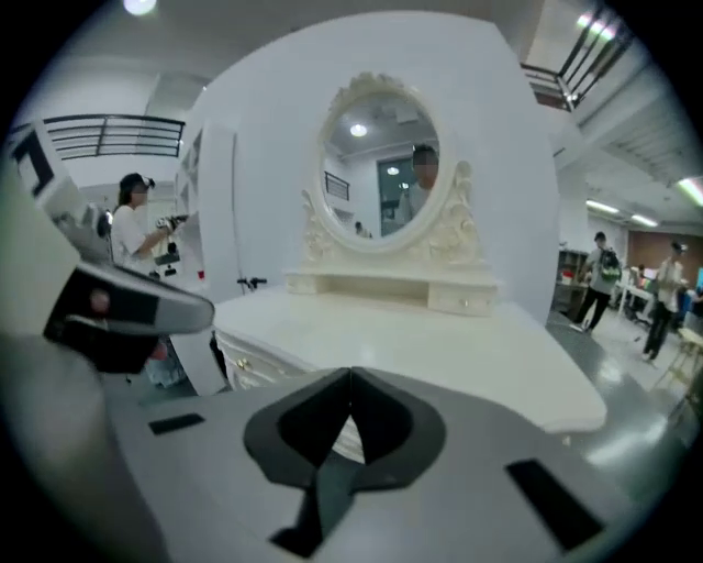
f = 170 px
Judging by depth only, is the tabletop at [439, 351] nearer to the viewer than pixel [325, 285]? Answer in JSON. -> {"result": true}
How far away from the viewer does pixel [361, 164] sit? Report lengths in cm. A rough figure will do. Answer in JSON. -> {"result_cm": 55}
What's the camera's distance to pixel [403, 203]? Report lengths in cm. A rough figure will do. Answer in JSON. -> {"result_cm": 52}
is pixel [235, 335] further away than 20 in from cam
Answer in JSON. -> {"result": false}
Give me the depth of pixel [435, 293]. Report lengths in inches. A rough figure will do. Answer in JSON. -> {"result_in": 15}
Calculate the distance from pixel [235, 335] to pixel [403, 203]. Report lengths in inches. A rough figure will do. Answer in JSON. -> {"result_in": 24}
